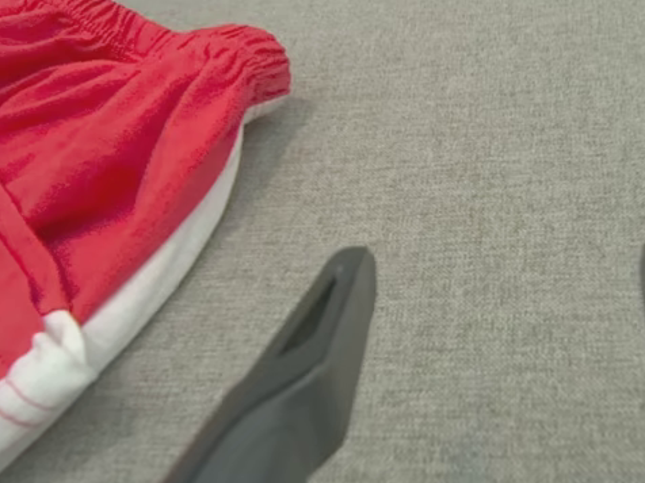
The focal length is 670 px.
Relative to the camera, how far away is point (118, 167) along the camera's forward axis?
20.4cm

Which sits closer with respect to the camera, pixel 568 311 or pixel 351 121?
pixel 568 311

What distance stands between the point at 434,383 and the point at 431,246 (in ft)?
0.129

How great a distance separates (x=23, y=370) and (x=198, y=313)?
40 mm

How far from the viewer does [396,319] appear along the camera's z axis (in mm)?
161

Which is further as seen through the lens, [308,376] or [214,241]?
[214,241]

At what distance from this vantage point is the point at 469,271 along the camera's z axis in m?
0.163

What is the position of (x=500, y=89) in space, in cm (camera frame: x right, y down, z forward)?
(5.7, -4.9, 20.8)

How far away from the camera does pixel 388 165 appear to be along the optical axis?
0.650 ft

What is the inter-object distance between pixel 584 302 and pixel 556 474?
0.041 m

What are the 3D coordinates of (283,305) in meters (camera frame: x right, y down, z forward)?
(-0.009, 0.016, 0.175)

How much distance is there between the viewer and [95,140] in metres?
0.204

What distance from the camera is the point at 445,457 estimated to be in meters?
0.136

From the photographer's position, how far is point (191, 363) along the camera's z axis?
17.2 centimetres

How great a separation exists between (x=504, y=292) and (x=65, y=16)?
0.670 ft

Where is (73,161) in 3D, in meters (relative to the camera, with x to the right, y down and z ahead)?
(-0.067, -0.022, 0.204)

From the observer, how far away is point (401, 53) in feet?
0.787

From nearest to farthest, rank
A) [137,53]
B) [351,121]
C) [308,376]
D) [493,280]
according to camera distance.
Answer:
[308,376] < [493,280] < [351,121] < [137,53]

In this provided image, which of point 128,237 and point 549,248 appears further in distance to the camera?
point 128,237

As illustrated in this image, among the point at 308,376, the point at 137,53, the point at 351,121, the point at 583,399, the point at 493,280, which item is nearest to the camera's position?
the point at 308,376

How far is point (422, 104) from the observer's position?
21.5 centimetres

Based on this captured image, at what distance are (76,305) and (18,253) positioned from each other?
0.097 ft
